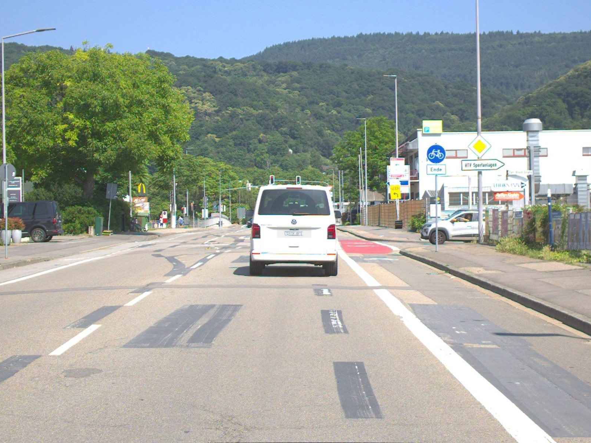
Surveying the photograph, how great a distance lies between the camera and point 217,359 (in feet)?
42.0

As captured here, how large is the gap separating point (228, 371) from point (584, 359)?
3.79 meters

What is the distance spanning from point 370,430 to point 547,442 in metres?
1.23

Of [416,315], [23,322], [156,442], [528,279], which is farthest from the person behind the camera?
[528,279]

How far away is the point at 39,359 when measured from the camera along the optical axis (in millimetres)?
12488

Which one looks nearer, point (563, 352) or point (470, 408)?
point (470, 408)

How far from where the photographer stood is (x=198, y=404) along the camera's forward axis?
9.77m

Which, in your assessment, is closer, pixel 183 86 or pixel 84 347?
pixel 84 347

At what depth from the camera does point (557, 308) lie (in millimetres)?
17785

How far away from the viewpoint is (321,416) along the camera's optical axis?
936 cm

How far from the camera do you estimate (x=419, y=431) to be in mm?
8877

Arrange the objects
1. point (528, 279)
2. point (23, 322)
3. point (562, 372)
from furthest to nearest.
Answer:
point (528, 279)
point (23, 322)
point (562, 372)

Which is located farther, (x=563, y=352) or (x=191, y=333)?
(x=191, y=333)

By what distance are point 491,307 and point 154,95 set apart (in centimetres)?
5683

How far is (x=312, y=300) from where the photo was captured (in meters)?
19.9

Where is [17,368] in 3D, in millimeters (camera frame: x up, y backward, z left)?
(-1384, -11987, 2631)

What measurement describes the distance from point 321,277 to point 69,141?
50.5 metres

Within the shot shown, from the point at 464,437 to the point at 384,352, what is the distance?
5.01 metres

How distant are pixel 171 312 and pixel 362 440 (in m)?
9.93

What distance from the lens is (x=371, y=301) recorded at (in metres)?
20.3

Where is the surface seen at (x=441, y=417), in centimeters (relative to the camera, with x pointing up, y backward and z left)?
(-145, -945, -109)

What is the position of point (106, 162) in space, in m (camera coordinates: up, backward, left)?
(3.50, -75.70, 11.31)

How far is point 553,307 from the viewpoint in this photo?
18.1m
